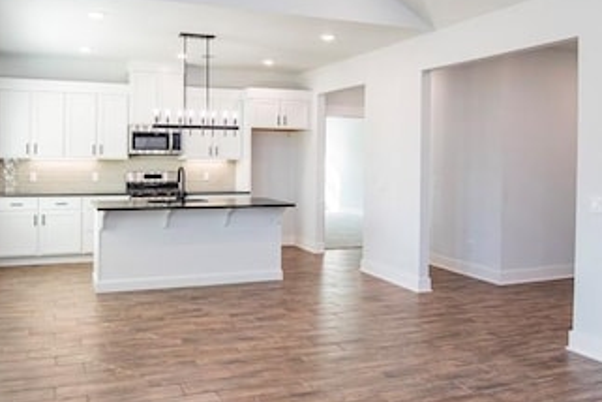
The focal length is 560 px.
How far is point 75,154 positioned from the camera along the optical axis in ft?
24.1

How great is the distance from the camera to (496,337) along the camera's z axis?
4.79 meters

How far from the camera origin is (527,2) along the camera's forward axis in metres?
4.82

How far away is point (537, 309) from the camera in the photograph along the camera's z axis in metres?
5.71

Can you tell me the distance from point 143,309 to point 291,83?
4999mm

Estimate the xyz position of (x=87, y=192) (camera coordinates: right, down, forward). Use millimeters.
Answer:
(-3037, -125, 7707)

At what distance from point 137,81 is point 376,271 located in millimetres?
4051

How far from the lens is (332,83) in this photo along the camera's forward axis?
8.07 m

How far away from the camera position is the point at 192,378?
366 cm

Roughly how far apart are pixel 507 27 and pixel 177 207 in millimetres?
3582

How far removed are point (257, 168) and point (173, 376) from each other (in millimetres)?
5789

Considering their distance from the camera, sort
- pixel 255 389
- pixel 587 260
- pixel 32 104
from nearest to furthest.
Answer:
pixel 255 389, pixel 587 260, pixel 32 104

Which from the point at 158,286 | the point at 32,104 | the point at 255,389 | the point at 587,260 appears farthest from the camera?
the point at 32,104

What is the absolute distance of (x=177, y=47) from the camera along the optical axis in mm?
6566

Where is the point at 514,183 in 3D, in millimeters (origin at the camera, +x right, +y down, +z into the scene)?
(2477, -230, 6836)

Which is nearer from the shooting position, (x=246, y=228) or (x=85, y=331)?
(x=85, y=331)

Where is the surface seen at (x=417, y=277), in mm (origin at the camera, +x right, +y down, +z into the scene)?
(1236, 808, 6317)

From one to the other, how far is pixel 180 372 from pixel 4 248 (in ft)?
14.0

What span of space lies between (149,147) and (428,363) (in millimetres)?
4973

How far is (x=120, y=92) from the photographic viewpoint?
7.49 m

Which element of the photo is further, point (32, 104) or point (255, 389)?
point (32, 104)

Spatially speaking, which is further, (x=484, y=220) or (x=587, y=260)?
(x=484, y=220)

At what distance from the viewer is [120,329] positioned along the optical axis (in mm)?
4583
